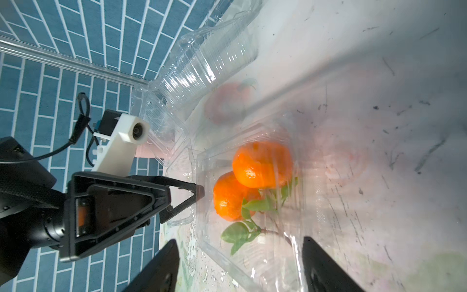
The orange located at <231, 192> sideways from the fingers: how far? In cm, please.
0.6 centimeters left
Moving forward 14 centimeters along where it's aimed, does the hand stay short of the orange located at <231, 192>?
no
